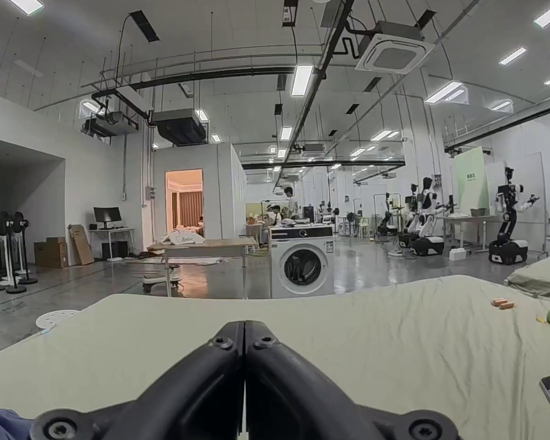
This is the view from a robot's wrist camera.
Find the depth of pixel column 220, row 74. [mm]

Roughly 4559 mm from the viewpoint.

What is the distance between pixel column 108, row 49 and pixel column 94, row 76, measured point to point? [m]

About 1.434 m, straight-line.

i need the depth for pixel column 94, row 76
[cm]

567.1 cm.

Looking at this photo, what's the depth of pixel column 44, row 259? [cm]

404.8 cm from the camera.

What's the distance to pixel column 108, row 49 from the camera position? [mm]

Estimated at 4772 mm.

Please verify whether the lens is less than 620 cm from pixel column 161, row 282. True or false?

true

